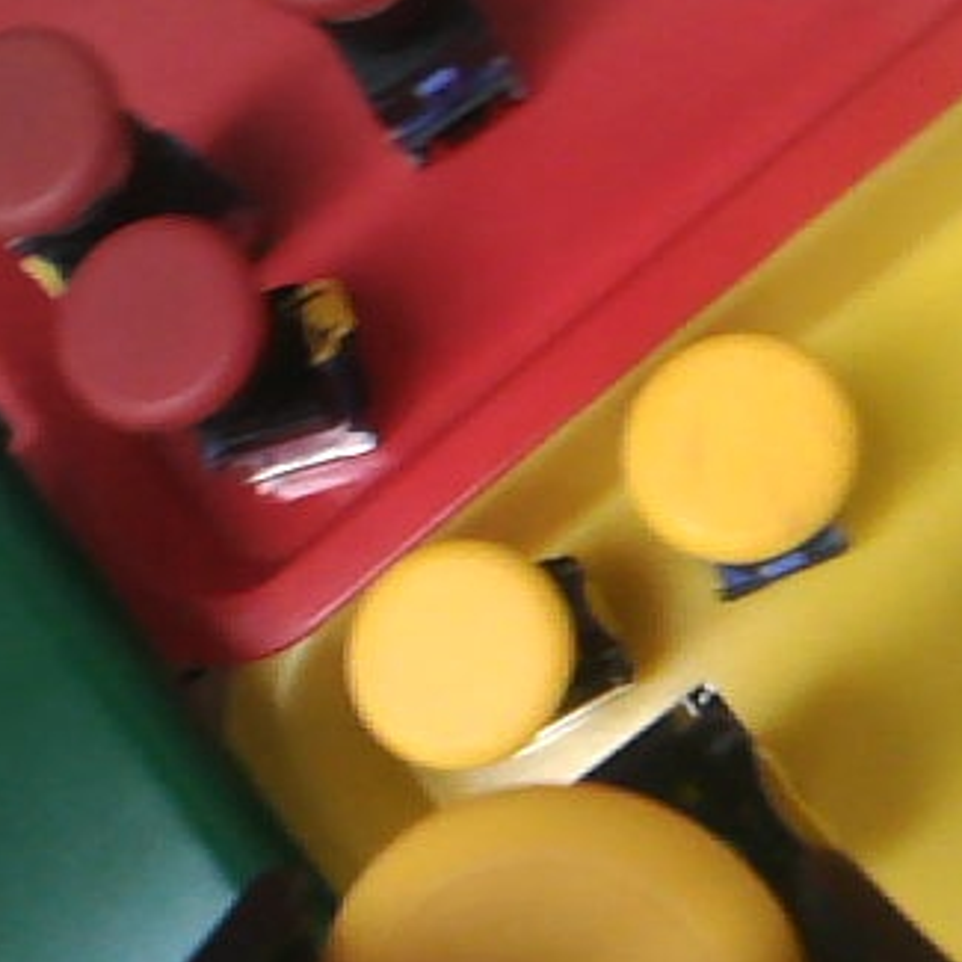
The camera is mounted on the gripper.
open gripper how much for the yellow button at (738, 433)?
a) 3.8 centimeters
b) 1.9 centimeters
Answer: a
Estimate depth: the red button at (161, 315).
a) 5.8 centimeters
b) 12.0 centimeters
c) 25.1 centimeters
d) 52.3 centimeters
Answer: c
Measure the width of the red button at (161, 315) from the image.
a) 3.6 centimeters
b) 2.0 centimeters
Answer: a
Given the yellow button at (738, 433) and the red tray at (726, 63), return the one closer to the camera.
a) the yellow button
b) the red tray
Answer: a
